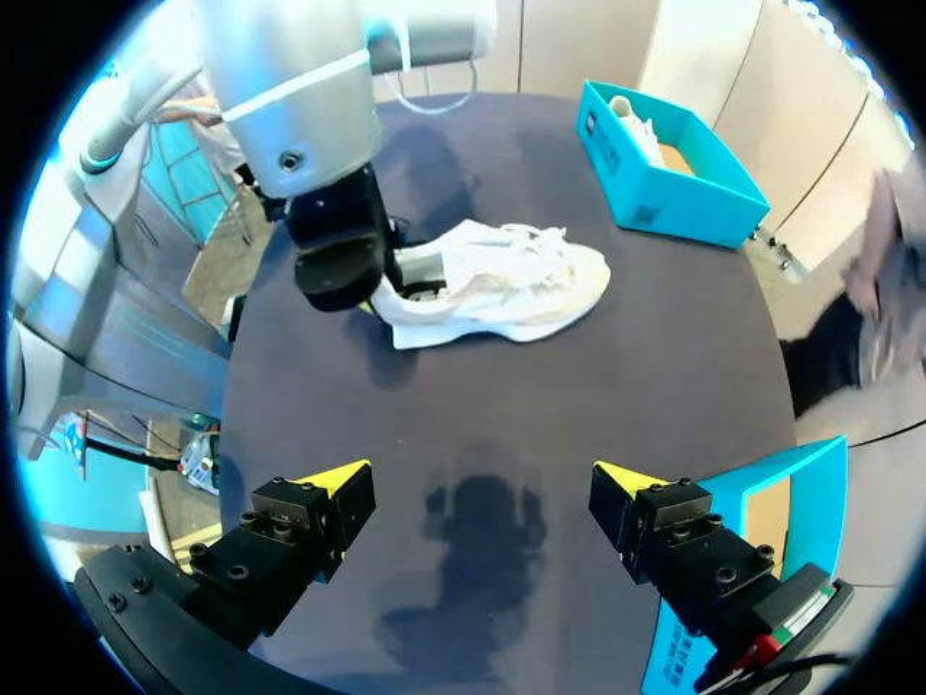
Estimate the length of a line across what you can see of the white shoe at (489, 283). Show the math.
Physical span ≈ 12.2 cm
Endpoints: (486, 226), (493, 332)
Apparent span = √((493 - 486)² + (332 - 226)²) = 106 px
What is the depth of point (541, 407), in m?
0.351
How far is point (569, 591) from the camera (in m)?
0.274
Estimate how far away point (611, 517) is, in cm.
9.0
